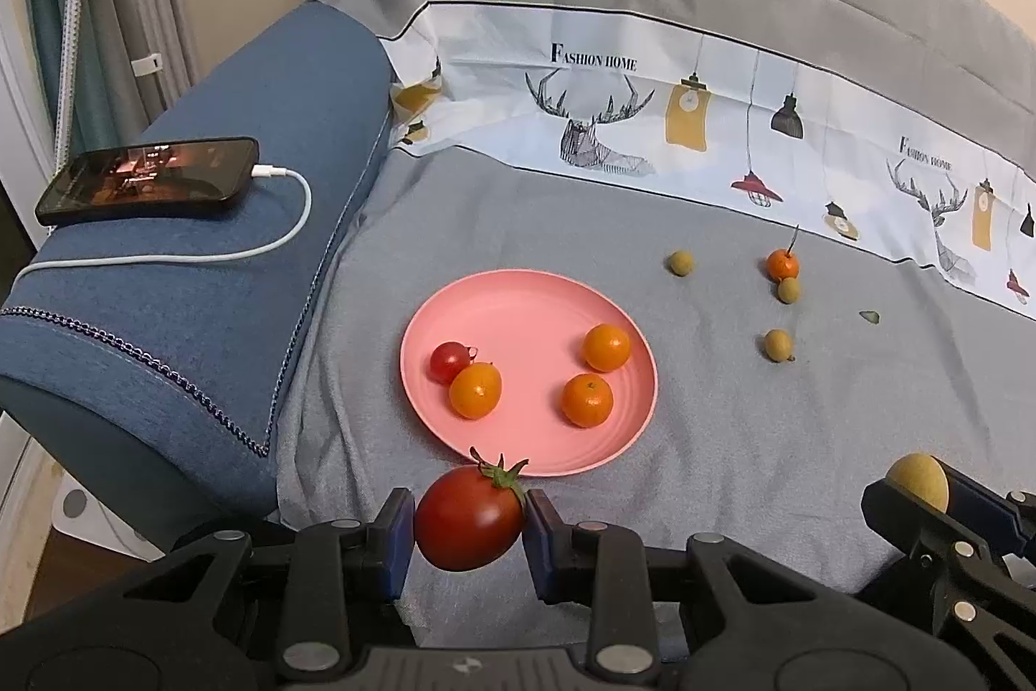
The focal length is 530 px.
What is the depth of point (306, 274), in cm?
39.9
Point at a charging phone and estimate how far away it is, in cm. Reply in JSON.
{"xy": [149, 179], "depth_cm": 29.0}
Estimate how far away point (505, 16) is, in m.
0.600
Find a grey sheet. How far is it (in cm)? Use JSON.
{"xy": [735, 453], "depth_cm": 38.4}
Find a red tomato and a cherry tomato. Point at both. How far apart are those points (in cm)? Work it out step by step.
Red tomato: at (467, 527), depth ~ 13.3 cm
Cherry tomato: at (448, 359), depth ~ 39.2 cm
Difference in the image plane ~ 5.1 cm
Depth difference = 39.2 - 13.3 = 25.9 cm
Distance = sqrt(difference in the image plane**2 + depth difference**2) = sqrt(5.1**2 + 25.9**2) = 26.4 cm
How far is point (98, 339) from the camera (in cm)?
22.9
